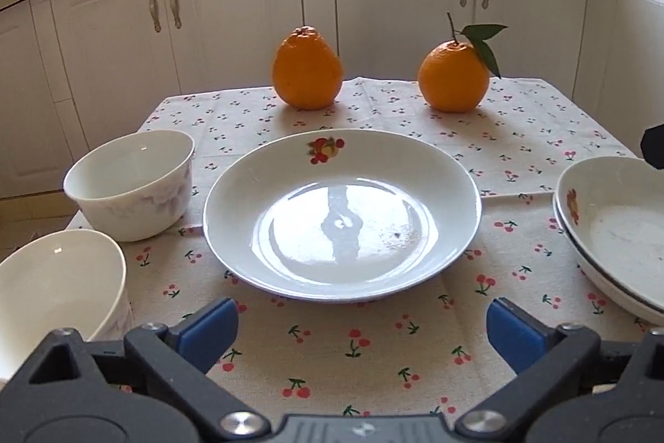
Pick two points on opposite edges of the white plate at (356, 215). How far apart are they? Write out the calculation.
Actual size ≈ 17.7 cm
Edge pixels: (204, 215), (480, 215)
Apparent size = 480 - 204 = 276 px
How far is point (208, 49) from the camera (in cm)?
102.1
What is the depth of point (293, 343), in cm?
21.4
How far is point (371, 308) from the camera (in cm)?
23.5
